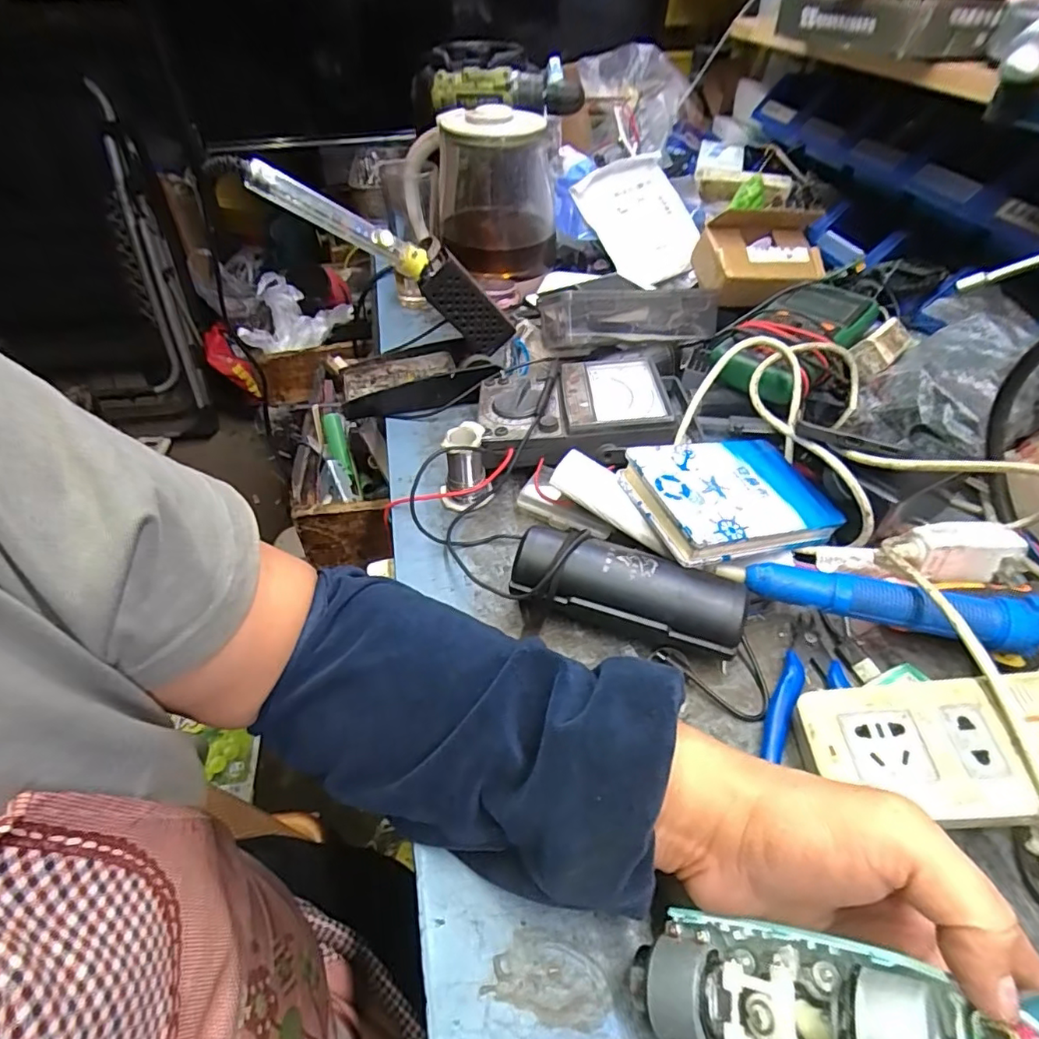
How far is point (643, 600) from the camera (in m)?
0.353
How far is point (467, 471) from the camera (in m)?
0.440
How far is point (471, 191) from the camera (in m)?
0.600
